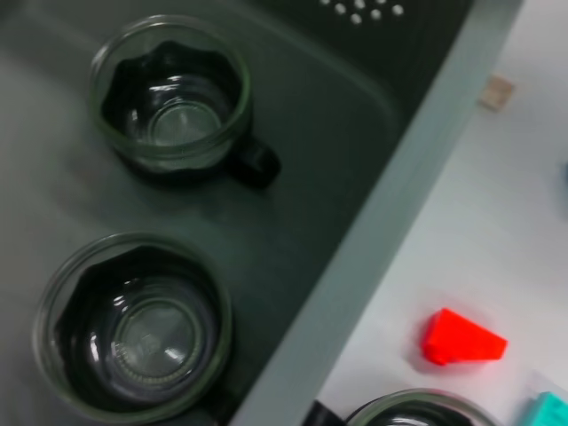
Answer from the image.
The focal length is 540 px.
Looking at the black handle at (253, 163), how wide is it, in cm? 2.5 centimeters.
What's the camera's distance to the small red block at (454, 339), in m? 0.247 meters.
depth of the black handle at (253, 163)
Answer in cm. 26.5 centimeters.
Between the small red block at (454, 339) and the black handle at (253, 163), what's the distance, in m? 0.125 meters.
